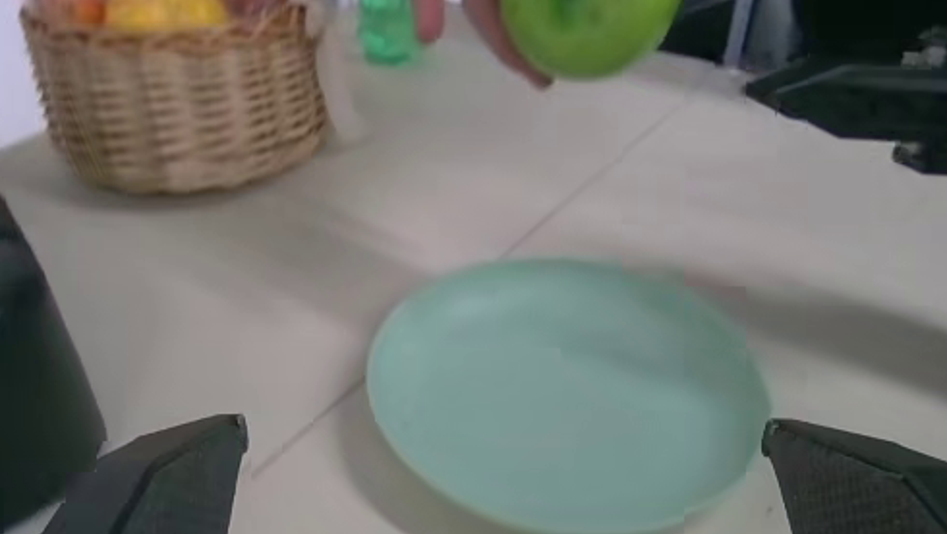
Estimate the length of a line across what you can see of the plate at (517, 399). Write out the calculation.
Real size ≈ 18.2 cm
Endpoints: (370, 399), (768, 399)
Apparent size = 768 − 370 = 398 px
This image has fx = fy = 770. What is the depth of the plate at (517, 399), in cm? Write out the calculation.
Depth = focal length × real size / apparent size = 770 × 18.2 / 398 = 35.2 cm
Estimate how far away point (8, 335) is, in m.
0.283
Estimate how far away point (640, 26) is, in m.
0.307
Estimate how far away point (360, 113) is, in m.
0.608
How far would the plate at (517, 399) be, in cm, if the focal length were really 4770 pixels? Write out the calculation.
Depth = focal length × real size / apparent size = 4770 × 18.2 / 398 = 218.1 cm
